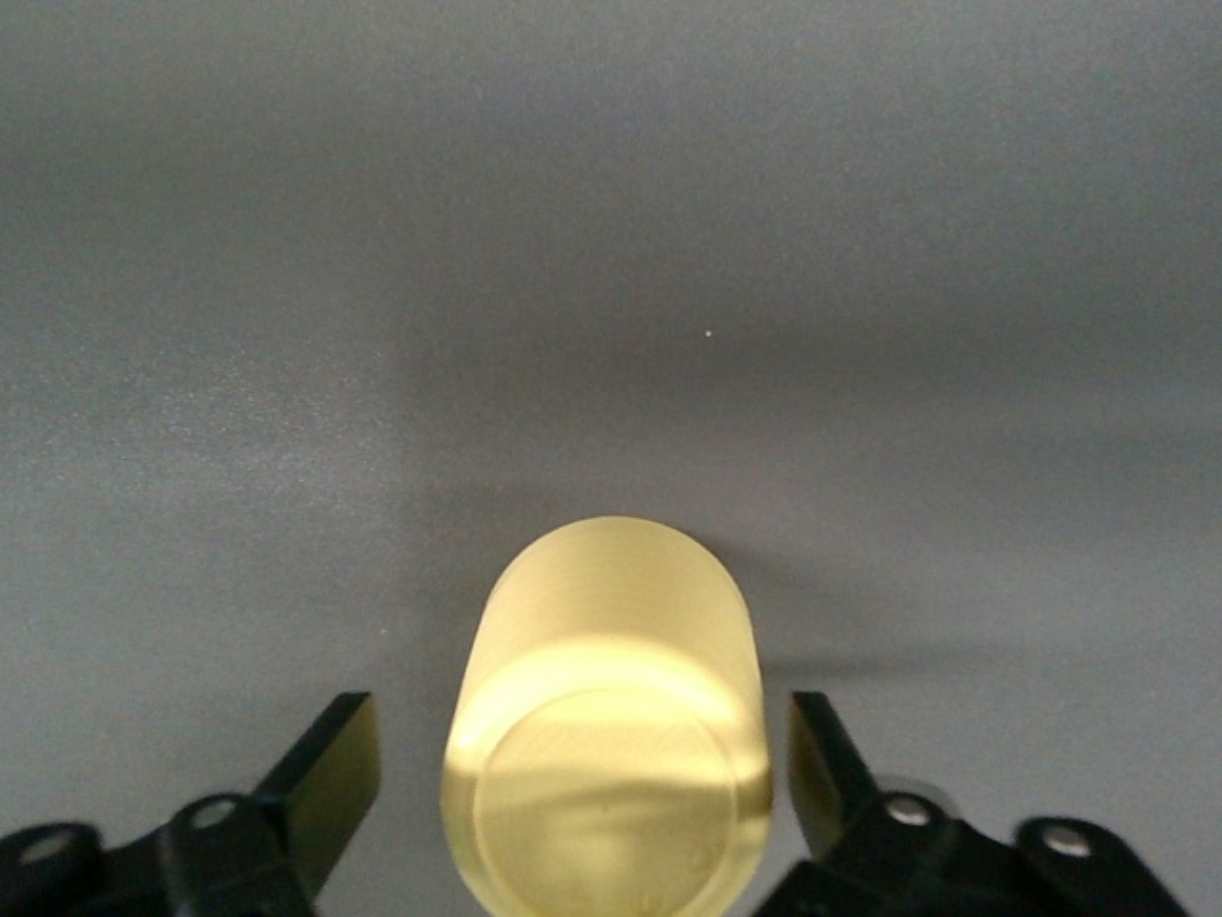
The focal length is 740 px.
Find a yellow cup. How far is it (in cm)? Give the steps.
Position in the image: (608, 778)
Endpoints: (455, 717), (762, 717)
Size in the image = 762 - 455 = 307 px
Real size ≈ 5.4 cm
Distance from the camera = focal length * real size / size in the image = 740 * 5.4 / 307 = 13.0 cm
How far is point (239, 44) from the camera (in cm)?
19.6
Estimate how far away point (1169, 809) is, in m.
0.208
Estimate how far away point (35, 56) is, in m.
0.197
